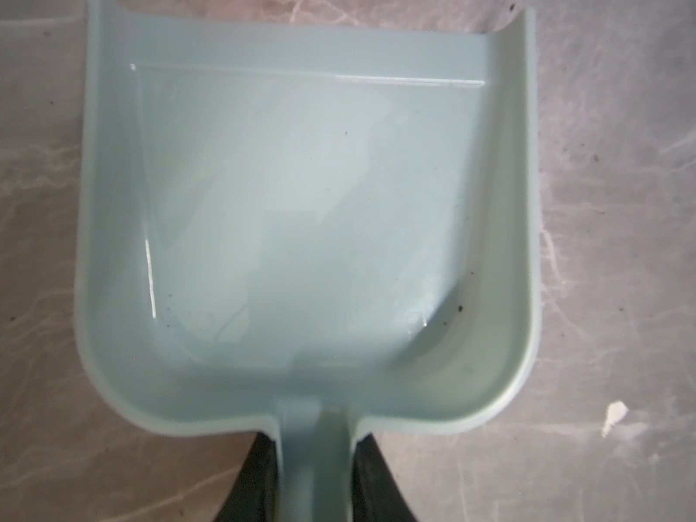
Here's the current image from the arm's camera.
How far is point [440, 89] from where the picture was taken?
approx. 102 millimeters
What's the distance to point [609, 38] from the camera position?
approx. 115 millimeters
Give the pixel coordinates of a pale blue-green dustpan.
[305, 202]
